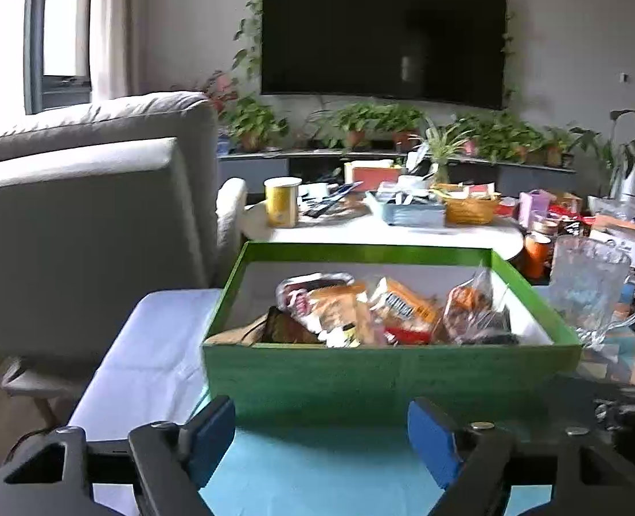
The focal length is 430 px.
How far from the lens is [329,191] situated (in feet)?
4.006

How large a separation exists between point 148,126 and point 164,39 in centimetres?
214.1

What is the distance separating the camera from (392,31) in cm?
237.6

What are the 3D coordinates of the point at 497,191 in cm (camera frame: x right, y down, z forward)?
(117.6, -46.2, 264.9)

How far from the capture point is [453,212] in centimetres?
111.0

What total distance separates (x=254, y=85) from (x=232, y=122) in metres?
0.287

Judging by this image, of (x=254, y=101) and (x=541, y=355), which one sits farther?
(x=254, y=101)

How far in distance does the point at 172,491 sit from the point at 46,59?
2248 mm

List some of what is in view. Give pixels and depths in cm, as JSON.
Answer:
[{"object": "blue mat", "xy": [319, 486], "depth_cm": 23.8}]

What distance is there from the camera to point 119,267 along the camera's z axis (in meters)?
0.645

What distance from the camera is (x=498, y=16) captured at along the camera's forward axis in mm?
2360

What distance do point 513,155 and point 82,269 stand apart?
2624 millimetres

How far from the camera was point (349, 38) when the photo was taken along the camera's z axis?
93.77 inches

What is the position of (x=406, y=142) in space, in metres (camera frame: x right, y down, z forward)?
(0.538, -0.714, 2.534)

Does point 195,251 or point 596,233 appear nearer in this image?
point 195,251

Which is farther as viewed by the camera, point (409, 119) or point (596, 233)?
point (409, 119)

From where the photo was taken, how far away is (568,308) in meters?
0.376

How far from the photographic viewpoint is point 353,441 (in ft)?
0.907
